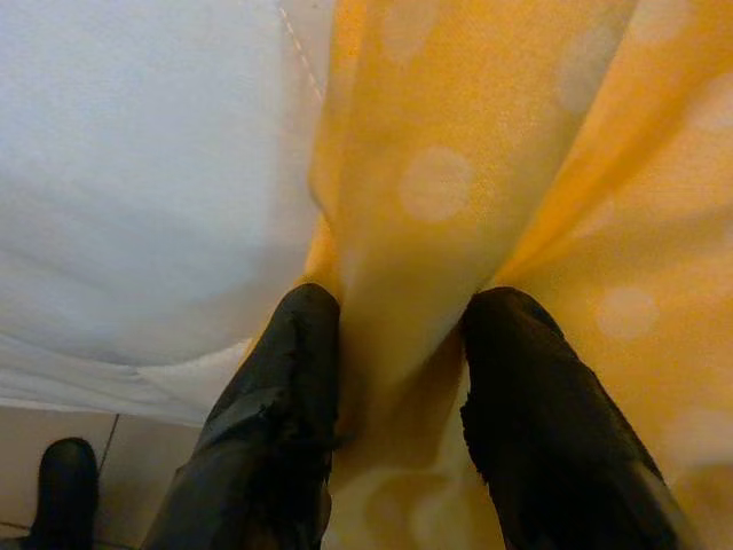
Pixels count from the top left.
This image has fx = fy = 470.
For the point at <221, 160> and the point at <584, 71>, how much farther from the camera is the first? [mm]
31 mm
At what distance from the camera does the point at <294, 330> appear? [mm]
76 mm
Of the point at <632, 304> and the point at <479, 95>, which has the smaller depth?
The point at <479, 95>
